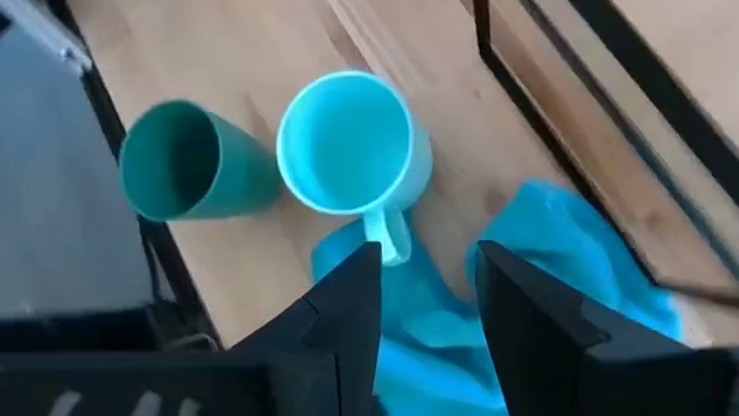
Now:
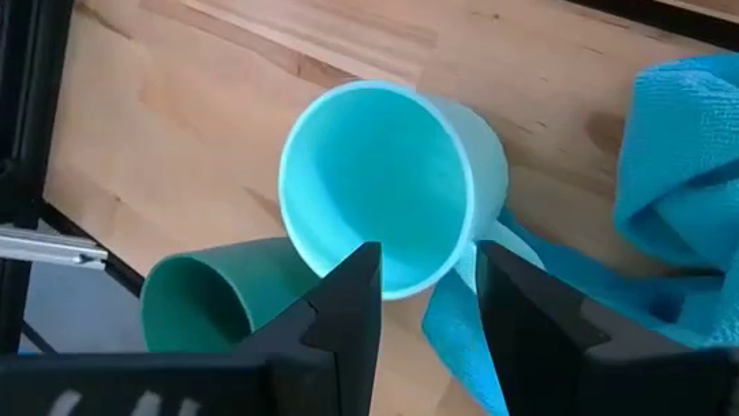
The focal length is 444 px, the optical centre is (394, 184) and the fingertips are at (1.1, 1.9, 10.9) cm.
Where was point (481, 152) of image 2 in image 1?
[418, 166]
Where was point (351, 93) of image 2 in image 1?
[370, 82]
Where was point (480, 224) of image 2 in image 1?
[391, 205]
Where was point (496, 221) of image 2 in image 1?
[401, 212]
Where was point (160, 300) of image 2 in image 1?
[143, 136]
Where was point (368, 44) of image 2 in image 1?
[391, 53]
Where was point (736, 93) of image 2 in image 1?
[566, 217]
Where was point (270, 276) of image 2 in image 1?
[241, 158]
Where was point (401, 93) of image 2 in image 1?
[400, 103]
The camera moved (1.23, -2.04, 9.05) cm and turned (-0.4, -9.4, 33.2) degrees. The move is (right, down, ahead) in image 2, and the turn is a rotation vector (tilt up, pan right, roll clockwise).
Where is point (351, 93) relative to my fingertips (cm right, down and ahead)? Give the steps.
In image 1: (370, 82)
Lens distortion: small
Corrected for the turn = (370, 82) rotated by (0.4, 9.4, -33.2) degrees = (386, 89)
Disparity in x = 386 - 351 = 35 px
Pixels from centre = 386 - 394 = -8 px
Depth = (focal length * move right - pixels from centre * move ahead) / disparity = (444 * 1.23 - (-8) * 9.05) / 35 = (546.12 - (-72.4)) / 35 = 618.52 / 35 = 17.7 cm
Right of the camera = (x - centre x) * depth / focal length = (351 - 394) * 17.7 / 444 = -1.7 cm
Down from the camera = (y - centre y) * depth / focal length = (93 - 184) * 17.7 / 444 = -3.6 cm
Offset = (right, down, depth) - fingertips = (-1.7, -3.6, 17.7) - (1.1, 1.9, 10.9) = (-2.8, -5.5, 6.8) cm
Between the fingers? no
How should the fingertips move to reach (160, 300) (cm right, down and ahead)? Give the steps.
In image 1: (143, 136)
Lens distortion: small
Corrected for the turn = (143, 136) rotated by (0.4, 9.4, -33.2) degrees = (241, 252)
Disparity in x = 241 - 160 = 81 px
Pixels from centre = 241 - 394 = -153 px
Depth = (focal length * move right - pixels from centre * move ahead) / disparity = (444 * 1.23 - (-153) * 9.05) / 81 = (546.12 - (-1384.65)) / 81 = 1930.77 / 81 = 23.8 cm
Right of the camera: about -12.7 cm
Down from the camera: about 6.3 cm
Offset = (right, down, depth) - fingertips = (-12.7, 6.3, 23.8) - (1.1, 1.9, 10.9) = (-13.8, 4.4, 12.9) cm
Between the fingers? no
